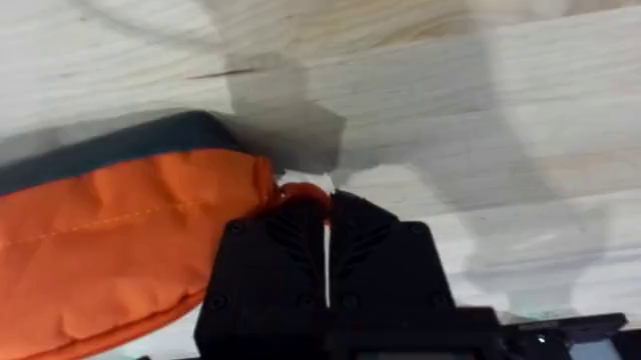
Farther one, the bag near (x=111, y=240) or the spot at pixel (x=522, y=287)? The spot at pixel (x=522, y=287).
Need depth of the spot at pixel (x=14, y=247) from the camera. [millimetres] 176mm.
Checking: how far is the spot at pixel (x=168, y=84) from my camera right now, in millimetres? 168mm.
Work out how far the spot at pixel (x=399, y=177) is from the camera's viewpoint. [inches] 8.8in.
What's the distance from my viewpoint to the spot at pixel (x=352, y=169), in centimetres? 21.6cm.
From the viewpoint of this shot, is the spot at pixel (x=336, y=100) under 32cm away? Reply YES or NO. YES.
